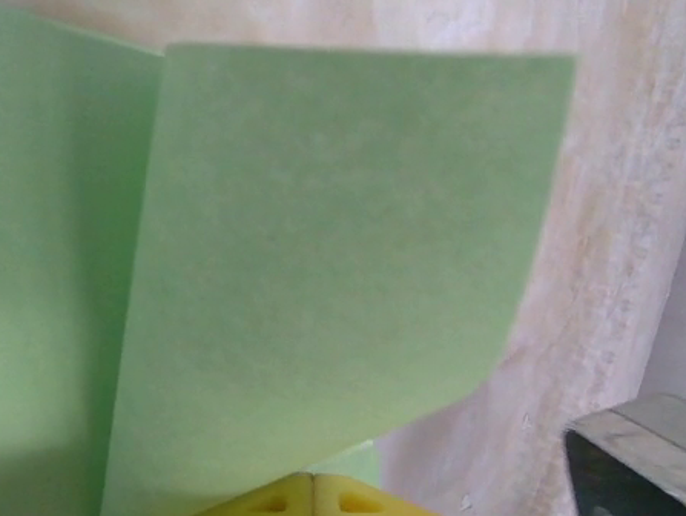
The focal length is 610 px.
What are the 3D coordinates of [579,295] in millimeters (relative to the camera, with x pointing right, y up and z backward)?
(94, -15, -245)

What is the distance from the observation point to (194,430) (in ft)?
0.224

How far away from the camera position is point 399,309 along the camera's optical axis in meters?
0.077

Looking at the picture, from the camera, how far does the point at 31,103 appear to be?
0.048 metres

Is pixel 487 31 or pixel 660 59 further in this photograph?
pixel 660 59

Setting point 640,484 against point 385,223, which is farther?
point 640,484

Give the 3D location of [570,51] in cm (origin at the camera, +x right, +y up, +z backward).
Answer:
(5.9, 5.4, -16.2)

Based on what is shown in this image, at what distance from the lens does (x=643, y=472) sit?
0.342ft

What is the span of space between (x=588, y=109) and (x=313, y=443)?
0.152m

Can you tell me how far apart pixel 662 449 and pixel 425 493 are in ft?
0.200

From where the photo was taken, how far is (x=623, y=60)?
0.213 metres

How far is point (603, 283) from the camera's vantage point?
0.285m

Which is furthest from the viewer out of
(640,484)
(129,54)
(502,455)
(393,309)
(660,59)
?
(660,59)

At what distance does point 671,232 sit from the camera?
1.554 ft

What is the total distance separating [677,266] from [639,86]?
46.2 centimetres

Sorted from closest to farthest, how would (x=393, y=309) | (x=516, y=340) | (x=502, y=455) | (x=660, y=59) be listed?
(x=393, y=309)
(x=516, y=340)
(x=502, y=455)
(x=660, y=59)

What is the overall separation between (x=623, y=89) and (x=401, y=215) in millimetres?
188

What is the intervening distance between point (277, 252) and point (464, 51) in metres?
0.065

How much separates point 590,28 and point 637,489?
0.123 metres

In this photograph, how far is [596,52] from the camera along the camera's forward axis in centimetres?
18.3

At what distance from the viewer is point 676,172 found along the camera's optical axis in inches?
16.03

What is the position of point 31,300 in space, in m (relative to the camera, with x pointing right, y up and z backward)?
(-0.028, -0.004, -0.052)

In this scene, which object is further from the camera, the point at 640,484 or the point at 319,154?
the point at 640,484
